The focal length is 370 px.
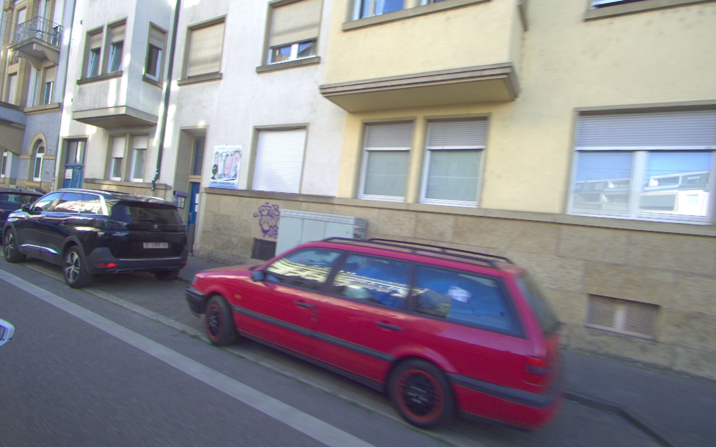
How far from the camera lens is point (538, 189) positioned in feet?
20.4

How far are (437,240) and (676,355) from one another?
382cm

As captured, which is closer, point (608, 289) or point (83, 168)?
point (608, 289)

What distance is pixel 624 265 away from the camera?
18.1ft

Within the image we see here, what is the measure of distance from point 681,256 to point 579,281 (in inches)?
51.4

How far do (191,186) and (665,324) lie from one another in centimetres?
1219

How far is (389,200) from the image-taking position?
7.87m

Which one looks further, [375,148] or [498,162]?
[375,148]

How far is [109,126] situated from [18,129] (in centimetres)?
912

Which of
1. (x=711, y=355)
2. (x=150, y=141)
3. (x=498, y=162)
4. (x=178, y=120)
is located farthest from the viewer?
(x=150, y=141)

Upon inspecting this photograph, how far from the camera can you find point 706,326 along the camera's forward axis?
5.02 m

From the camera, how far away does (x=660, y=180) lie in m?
5.61

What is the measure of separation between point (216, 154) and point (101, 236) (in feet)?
16.9

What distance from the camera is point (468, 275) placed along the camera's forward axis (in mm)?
3185

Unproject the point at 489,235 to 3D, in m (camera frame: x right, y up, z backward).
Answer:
(2.31, -0.04, -6.52)

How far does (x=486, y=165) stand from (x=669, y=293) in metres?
3.24

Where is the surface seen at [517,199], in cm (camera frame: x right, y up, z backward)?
(274, 57, -639)

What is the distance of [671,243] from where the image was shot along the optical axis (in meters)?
5.26

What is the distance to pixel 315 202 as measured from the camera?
8.52 m

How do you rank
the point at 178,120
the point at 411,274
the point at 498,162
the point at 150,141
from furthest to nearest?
the point at 150,141, the point at 178,120, the point at 498,162, the point at 411,274

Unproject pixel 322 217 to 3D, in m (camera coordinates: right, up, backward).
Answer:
(-0.77, 0.32, -7.73)

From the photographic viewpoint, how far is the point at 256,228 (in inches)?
374

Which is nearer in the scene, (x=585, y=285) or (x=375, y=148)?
(x=585, y=285)
